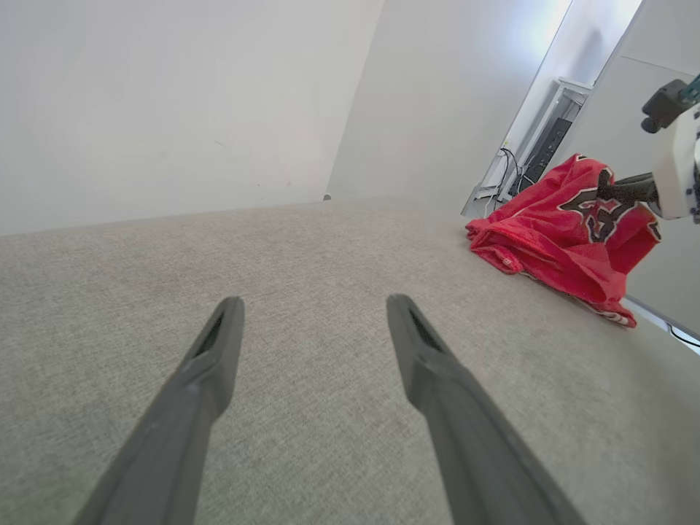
From where the picture was taken, the white wall near 71,110 is about 31cm away.
From where the picture was taken, pixel 103,312 is about 18cm away.
From where the picture was taken, pixel 55,254 is about 21cm away.
From where the picture was taken, pixel 152,93 is about 36cm away.
